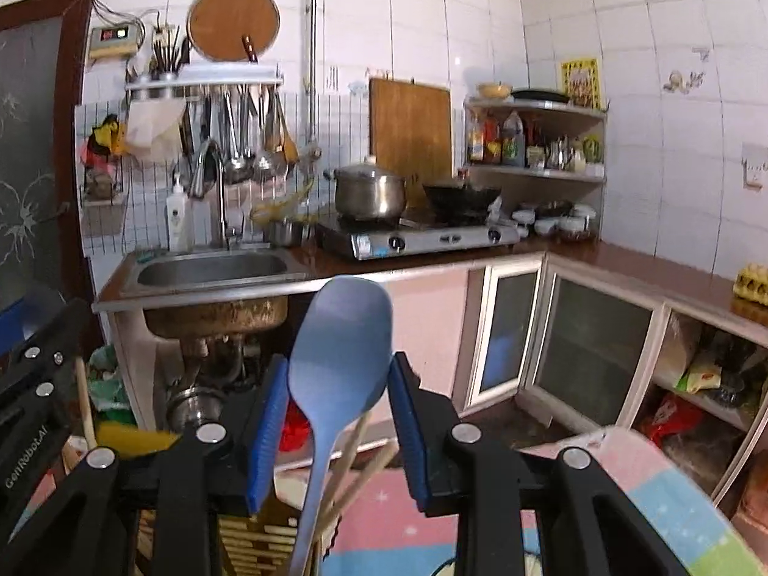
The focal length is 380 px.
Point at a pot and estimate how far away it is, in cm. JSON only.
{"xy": [366, 190], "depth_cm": 119.9}
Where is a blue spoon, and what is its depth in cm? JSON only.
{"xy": [343, 347], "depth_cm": 11.7}
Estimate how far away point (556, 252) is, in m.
1.322
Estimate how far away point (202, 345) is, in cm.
142.5
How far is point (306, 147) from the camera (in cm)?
142.7
